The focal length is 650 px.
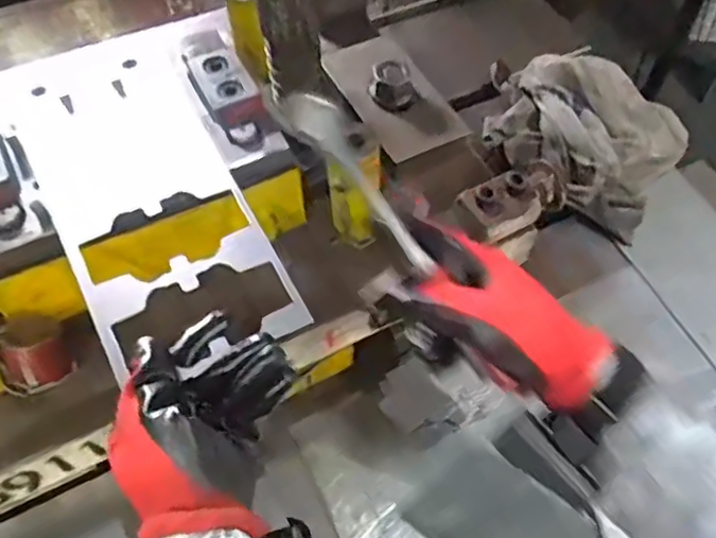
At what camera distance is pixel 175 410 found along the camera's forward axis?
354mm

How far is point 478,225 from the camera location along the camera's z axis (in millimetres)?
533

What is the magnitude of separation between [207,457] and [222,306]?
193 mm

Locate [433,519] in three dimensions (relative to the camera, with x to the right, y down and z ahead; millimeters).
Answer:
(72, 240, 601)

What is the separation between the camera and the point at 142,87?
0.54 m

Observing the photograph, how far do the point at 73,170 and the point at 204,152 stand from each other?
3.62 inches

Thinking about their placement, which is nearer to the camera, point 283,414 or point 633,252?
point 283,414

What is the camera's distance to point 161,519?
332mm

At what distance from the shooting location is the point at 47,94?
54.1 centimetres

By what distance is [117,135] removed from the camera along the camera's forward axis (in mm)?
516

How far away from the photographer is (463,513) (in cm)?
60.0

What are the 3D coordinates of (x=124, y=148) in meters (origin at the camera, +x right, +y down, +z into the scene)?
(-0.170, -0.087, 0.511)

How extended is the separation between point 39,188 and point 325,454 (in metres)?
0.31

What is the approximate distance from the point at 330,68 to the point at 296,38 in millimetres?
150

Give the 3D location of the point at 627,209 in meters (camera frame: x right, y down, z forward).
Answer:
(0.297, -0.065, 0.703)

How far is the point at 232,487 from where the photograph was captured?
35.5 cm

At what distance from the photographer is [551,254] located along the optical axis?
2.331 ft

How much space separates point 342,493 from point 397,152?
317mm

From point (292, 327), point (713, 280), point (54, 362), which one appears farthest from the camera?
point (713, 280)

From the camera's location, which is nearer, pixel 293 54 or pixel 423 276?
pixel 423 276

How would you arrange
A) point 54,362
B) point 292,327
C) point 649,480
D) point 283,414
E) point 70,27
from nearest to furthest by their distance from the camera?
1. point 649,480
2. point 292,327
3. point 54,362
4. point 283,414
5. point 70,27

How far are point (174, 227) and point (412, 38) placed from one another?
0.61 metres

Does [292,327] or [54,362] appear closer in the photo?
[292,327]
